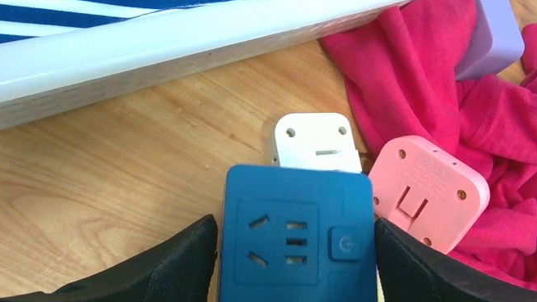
the white adapter located at x=312, y=142 is the destination; in depth from the camera, the blue plug adapter located at x=298, y=267 goes farther
Carrying the blue plug adapter located at x=298, y=267 to the pink adapter located at x=431, y=190 means a horizontal move to the right in the frame.
The vertical direction in the picture that takes the blue plug adapter located at x=298, y=267 to the pink adapter located at x=431, y=190 is up.
the pink adapter located at x=431, y=190 is the destination; in depth from the camera, the blue plug adapter located at x=298, y=267 goes farther
Which way the pink adapter located at x=431, y=190 moves to reach the white adapter located at x=312, y=142, left or right in the image: left.
